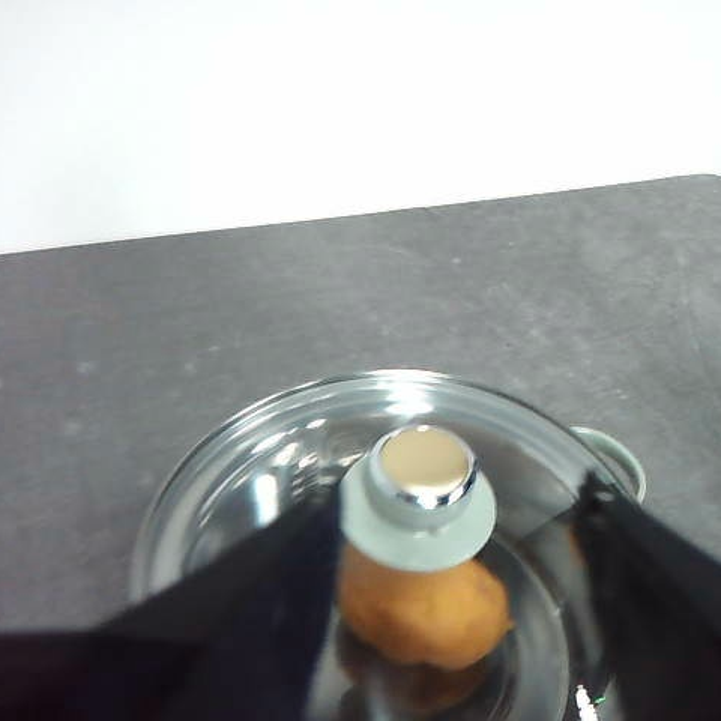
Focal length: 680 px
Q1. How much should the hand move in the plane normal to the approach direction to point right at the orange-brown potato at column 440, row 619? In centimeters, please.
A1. left by 1.0; down by 16.5

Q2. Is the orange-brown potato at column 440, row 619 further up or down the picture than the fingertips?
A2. down

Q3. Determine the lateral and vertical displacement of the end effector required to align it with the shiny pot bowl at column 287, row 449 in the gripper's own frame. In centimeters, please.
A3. left by 9.6; down by 10.6

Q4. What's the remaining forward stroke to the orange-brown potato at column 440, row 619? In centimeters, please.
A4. 15.6

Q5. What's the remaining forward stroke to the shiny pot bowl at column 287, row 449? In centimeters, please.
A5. 22.2

